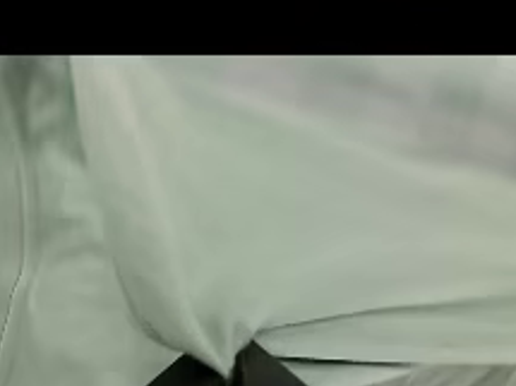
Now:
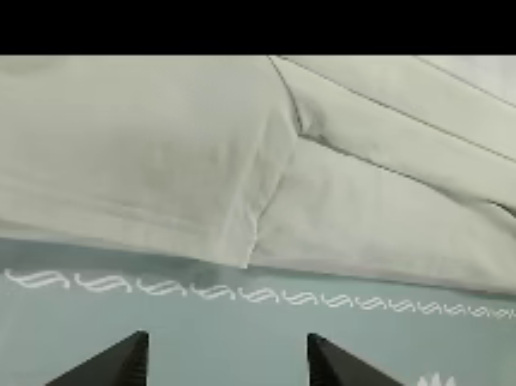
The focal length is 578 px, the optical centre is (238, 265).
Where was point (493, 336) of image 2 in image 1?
out of view
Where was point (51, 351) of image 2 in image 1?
out of view
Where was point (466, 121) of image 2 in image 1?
out of view
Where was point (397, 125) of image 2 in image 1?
out of view
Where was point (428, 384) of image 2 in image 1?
out of view
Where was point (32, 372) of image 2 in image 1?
out of view
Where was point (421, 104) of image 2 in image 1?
out of view
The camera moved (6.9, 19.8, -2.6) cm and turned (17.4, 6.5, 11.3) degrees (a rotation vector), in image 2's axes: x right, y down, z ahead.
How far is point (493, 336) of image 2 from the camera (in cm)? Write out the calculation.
Match in image 1: out of view, so can't triangulate
Depth by eye ≈ 50.5 cm
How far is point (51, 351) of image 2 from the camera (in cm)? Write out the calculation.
Match in image 1: out of view, so can't triangulate
Depth by eye ≈ 28.5 cm
